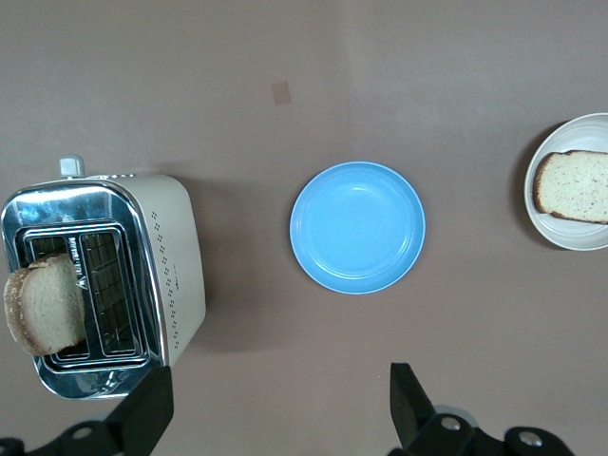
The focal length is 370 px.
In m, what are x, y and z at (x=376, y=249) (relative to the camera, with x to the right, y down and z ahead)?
(0.106, 0.026, 0.563)

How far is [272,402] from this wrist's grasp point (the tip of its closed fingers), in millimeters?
511

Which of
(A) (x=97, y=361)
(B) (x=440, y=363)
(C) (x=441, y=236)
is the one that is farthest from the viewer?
(B) (x=440, y=363)

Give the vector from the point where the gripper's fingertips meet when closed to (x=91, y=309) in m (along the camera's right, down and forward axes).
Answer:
(-0.225, 0.022, 0.235)

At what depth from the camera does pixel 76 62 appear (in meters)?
0.520

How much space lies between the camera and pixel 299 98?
53.1cm

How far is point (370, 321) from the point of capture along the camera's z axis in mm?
593

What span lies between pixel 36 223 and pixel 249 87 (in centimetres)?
31.8

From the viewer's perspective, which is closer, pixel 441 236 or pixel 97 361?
pixel 97 361

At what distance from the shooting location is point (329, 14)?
1.675ft

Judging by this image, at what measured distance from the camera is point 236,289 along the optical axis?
583 millimetres

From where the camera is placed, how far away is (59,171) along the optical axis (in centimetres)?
54.9

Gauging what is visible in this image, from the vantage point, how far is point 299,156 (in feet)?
1.790

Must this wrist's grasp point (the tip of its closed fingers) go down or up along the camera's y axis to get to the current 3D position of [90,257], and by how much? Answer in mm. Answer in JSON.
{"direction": "up", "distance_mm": 34}

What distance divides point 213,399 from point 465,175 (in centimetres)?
54.5

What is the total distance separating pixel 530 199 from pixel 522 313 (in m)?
0.184

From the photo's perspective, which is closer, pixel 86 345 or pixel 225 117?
pixel 86 345

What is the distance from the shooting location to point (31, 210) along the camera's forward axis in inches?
14.77

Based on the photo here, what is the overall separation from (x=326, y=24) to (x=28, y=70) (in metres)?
0.429

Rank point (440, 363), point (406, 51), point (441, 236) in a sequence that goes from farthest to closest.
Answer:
point (440, 363) → point (441, 236) → point (406, 51)

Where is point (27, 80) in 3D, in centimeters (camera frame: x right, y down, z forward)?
(-40.2, -21.8, 52.4)

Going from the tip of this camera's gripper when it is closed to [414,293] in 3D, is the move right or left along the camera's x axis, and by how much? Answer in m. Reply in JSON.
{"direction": "right", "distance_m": 0.181}

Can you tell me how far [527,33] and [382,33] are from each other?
0.206 m

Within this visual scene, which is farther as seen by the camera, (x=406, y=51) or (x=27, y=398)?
(x=27, y=398)

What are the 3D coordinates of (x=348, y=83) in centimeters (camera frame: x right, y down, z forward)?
(5.9, -21.4, 52.7)

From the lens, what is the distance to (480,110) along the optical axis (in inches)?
21.05

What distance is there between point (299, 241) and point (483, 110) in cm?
33.1
